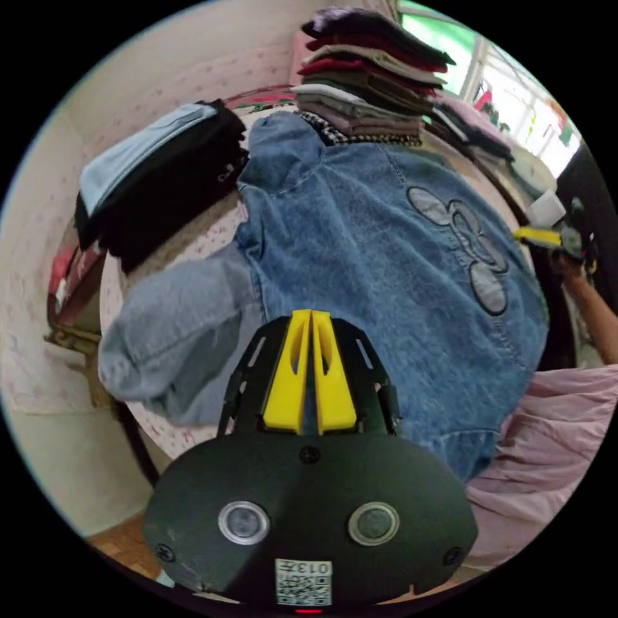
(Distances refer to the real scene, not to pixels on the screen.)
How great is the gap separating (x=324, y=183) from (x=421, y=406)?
0.394 m

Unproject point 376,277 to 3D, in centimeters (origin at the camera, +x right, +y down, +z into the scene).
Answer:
(9.4, -5.3, 24.6)

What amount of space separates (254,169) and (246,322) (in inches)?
10.30

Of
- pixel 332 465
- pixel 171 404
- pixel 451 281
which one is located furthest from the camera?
pixel 451 281

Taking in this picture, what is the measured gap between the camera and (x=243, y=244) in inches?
10.32

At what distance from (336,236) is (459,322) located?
0.237 metres

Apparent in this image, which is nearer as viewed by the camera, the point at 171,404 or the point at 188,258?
the point at 171,404

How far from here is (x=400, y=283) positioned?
24.3cm

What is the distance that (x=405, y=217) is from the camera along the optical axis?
27.3 centimetres

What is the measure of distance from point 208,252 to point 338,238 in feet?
0.744

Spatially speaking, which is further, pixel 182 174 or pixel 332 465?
pixel 182 174

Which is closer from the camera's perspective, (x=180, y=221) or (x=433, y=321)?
(x=433, y=321)

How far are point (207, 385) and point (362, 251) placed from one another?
0.978 ft

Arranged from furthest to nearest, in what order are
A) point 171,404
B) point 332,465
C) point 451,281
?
point 451,281
point 171,404
point 332,465

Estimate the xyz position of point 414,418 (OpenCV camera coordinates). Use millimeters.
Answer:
(135, 135, 190)

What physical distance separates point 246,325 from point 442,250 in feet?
1.120

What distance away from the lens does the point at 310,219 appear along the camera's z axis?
0.270 meters

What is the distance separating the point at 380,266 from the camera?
0.250 m

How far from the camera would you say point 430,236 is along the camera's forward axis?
26.4cm

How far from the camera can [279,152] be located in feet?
0.829

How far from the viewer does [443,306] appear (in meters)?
0.233

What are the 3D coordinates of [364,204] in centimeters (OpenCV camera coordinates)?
(9.5, -19.6, 28.2)

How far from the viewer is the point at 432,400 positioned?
0.196 m
